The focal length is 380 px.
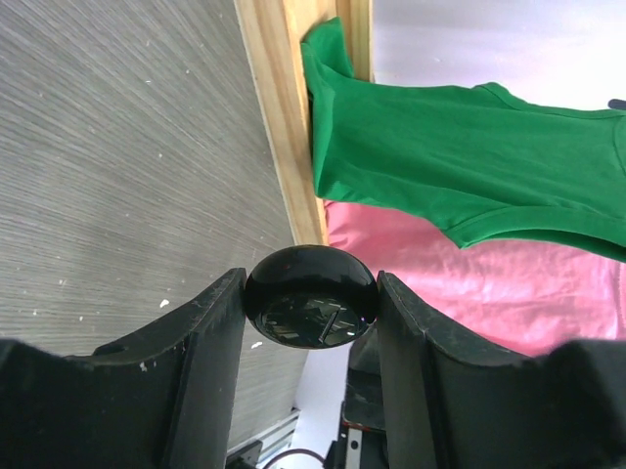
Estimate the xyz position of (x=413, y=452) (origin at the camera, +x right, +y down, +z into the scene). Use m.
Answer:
(0.024, 0.051, 0.090)

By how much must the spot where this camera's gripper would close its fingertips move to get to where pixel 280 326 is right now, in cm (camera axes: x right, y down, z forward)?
(-1.0, 1.5, -1.3)

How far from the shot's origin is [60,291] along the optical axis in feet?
0.795

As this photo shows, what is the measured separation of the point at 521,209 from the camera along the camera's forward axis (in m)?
0.369

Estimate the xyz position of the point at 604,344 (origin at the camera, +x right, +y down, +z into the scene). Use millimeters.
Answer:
(28, 11, 37)

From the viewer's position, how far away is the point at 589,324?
528 mm

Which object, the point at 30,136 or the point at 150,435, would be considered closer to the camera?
the point at 150,435

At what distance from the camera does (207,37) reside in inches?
12.29

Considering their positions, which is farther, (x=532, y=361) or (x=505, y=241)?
(x=505, y=241)

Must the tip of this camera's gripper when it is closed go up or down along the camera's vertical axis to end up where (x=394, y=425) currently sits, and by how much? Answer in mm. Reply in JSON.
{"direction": "down", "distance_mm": 37}

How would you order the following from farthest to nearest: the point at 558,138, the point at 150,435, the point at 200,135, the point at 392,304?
the point at 558,138
the point at 200,135
the point at 392,304
the point at 150,435

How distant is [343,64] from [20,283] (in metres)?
0.454

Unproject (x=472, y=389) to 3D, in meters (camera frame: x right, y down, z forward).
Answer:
(0.024, 0.023, 0.058)

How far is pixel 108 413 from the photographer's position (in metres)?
0.055

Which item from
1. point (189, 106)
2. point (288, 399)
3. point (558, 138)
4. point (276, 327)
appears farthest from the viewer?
point (288, 399)

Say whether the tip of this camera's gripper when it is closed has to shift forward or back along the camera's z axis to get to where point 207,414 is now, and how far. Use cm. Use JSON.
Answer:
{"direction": "back", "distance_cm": 5.3}

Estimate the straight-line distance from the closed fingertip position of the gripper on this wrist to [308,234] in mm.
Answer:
408

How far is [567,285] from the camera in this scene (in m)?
0.543

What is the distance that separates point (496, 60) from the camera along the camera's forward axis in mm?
678

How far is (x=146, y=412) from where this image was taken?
2.39 inches

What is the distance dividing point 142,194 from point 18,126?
0.096m

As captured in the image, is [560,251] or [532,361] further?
[560,251]

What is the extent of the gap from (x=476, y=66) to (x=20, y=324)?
2.519 ft

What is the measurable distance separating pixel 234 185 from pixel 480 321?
418 mm

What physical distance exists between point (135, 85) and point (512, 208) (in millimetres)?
342

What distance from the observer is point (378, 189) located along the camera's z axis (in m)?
0.415

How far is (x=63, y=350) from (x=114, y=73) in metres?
0.185
